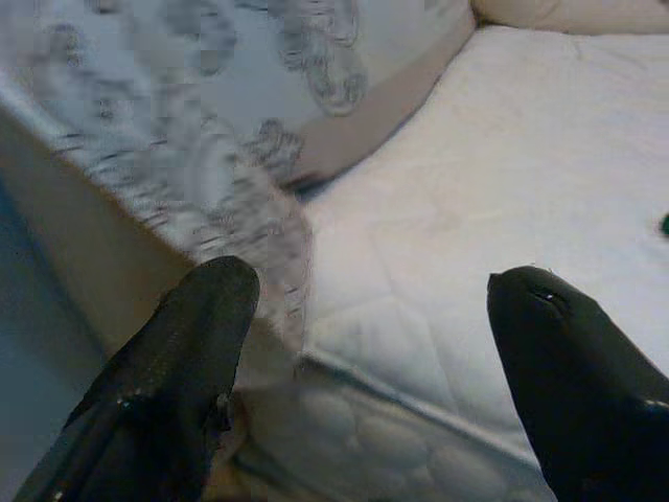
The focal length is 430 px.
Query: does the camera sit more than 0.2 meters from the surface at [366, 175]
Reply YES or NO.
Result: YES
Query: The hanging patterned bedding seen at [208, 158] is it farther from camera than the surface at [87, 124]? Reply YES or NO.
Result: YES
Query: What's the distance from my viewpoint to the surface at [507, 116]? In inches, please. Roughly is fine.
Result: 25 inches
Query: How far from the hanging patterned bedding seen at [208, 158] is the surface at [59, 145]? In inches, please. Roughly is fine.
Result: 3 inches
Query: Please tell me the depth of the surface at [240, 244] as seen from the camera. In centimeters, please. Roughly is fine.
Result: 26 centimeters
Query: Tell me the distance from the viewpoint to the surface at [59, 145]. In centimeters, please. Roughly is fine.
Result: 20 centimeters
